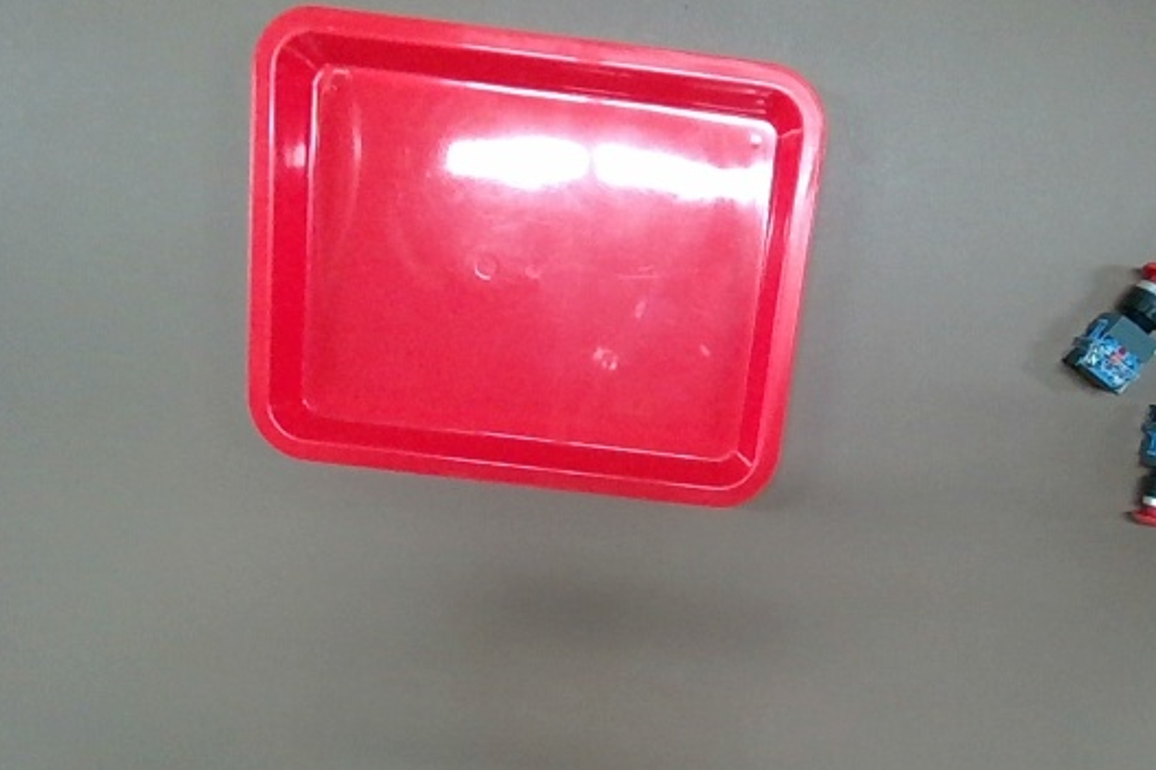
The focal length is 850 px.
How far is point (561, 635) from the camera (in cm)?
58.7
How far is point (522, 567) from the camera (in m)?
0.58
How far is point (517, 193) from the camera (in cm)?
52.3
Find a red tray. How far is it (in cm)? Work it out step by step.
Position in the image: (530, 243)
Edge pixels: (251, 225), (799, 292)
Apparent span = √((799 − 251)² + (292 − 225)²) = 552 px
Actual span ≈ 33.0 cm
Distance from the camera = focal length × actual span ÷ apparent span = 850 × 33.0 ÷ 552 = 50.8 cm
